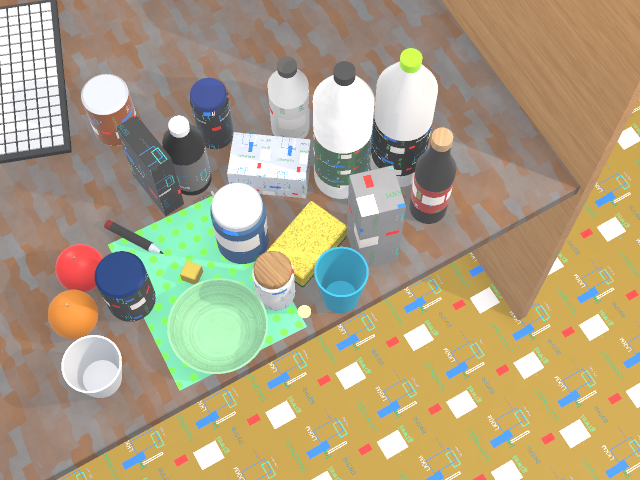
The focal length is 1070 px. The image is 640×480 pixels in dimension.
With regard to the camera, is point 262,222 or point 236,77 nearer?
point 262,222

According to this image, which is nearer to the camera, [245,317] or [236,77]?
[245,317]

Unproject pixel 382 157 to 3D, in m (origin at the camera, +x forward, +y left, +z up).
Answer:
(1.655, -0.096, 0.127)

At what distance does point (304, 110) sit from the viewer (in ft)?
5.53

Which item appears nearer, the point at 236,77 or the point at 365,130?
the point at 365,130

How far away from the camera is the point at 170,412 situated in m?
1.59

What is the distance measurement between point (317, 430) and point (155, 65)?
2.758ft

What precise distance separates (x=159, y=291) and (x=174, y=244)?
0.08m

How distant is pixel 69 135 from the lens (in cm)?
175.7

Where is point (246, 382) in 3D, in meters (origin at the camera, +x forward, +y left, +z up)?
(2.256, 0.155, -0.300)

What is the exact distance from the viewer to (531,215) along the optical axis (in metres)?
1.72

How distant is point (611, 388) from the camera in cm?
224.7

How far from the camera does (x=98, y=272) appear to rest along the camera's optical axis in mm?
1552

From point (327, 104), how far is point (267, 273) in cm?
26.1

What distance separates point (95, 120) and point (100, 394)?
1.425ft

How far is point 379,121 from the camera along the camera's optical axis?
5.162ft

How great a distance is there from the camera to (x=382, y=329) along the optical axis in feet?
7.55
